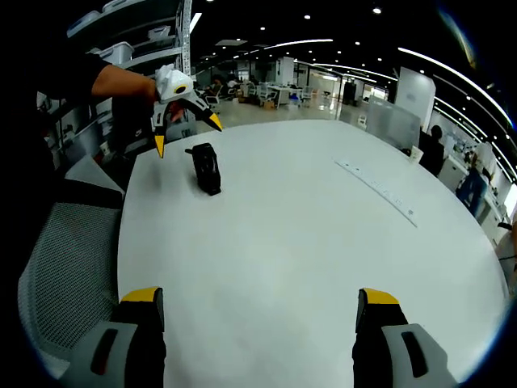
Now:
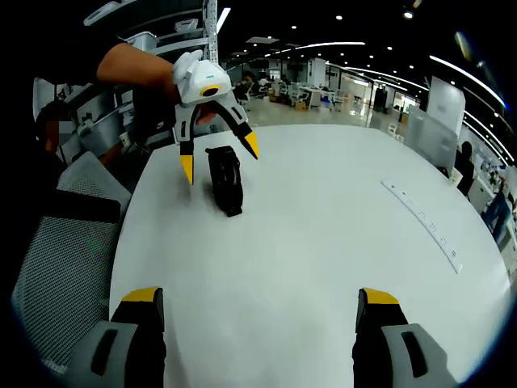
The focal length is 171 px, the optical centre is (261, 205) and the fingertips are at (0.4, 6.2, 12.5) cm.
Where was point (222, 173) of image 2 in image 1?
[204, 162]
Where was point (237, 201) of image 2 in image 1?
[217, 183]
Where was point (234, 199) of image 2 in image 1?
[214, 182]
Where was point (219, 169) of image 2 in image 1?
[202, 158]
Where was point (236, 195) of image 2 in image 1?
[215, 180]
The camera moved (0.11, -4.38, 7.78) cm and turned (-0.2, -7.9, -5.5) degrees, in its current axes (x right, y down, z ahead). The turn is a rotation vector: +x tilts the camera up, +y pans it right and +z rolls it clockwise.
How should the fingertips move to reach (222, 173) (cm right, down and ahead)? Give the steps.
Match in image 1: (204, 162)
Lens distortion: too large to triangulate
Estimated depth ≈ 25.5 cm
Right of the camera ≈ -5.9 cm
Down from the camera ≈ -5.0 cm
Offset = (right, down, depth) − fingertips = (-5.9, -5.0, 25.5) − (0.4, 6.2, 12.5) = (-6.3, -11.2, 13.0) cm
Between the fingers? no
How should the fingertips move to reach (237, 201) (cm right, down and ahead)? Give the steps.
Match in image 1: (217, 183)
Lens distortion: small
Without the rotation = (217, 183) rotated by (0.2, 7.9, 5.5) degrees = (244, 180)
Disparity in y = 180 − 201 = -21 px
Pixels from centre = 180 − 205 = -25 px
Depth = (focal length × move down − pixels from centre × move ahead) ÷ disparity = (171 × (-4.38) − (-25) × 7.78) ÷ (-21) = (-748.98 − (-194.5)) ÷ (-21) = -554.48 ÷ (-21) = 26.4 cm
Right of the camera = (x − centre x) × depth ÷ focal length = (237 − 261) × 26.4 ÷ 171 = -3.7 cm
Down from the camera = (y − centre y) × depth ÷ focal length = (201 − 205) × 26.4 ÷ 171 = -0.6 cm
Offset = (right, down, depth) − fingertips = (-3.7, -0.6, 26.4) − (0.4, 6.2, 12.5) = (-4.1, -6.8, 13.9) cm
Between the fingers? no
